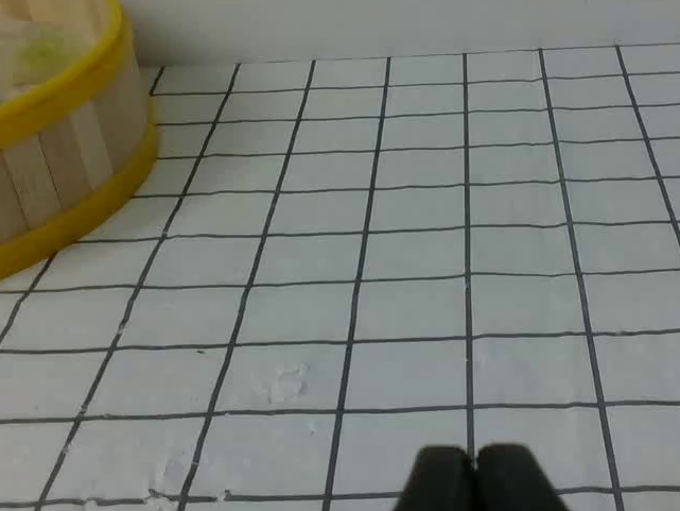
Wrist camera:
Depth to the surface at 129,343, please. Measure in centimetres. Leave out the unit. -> 39.5
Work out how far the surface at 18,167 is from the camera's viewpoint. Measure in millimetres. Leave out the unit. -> 430
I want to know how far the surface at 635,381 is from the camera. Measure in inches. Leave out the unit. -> 13.4
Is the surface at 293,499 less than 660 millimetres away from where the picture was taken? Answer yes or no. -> Yes
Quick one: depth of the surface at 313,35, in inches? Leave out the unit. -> 23.9
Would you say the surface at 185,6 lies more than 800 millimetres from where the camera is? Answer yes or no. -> No
